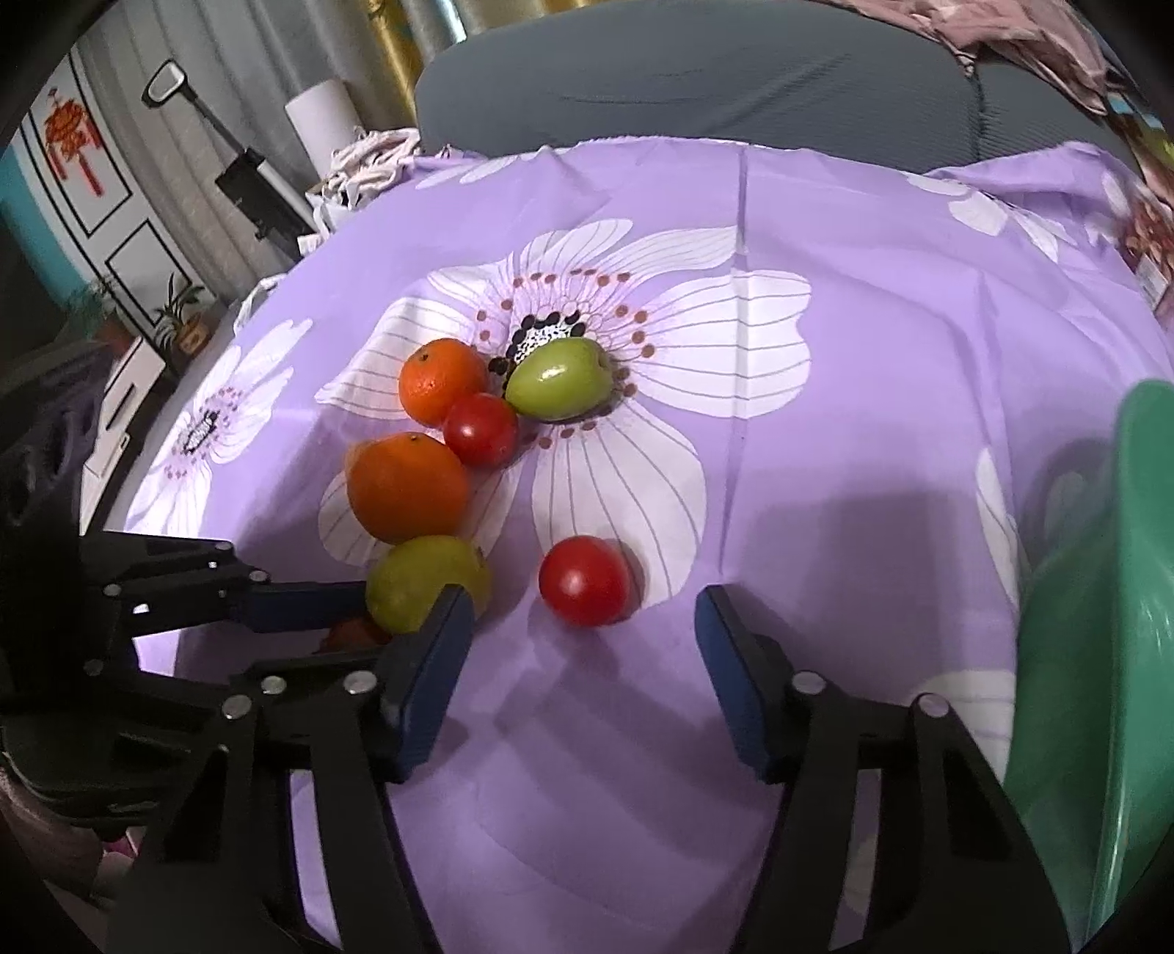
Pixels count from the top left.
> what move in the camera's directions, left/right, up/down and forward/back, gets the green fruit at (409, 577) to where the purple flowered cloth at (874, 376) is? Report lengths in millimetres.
Right: 165 mm; up: 71 mm; forward: 12 mm.
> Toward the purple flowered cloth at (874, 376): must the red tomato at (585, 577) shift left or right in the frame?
Right.
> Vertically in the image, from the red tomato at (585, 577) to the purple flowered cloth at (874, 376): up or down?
Up.
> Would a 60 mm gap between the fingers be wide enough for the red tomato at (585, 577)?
Yes.
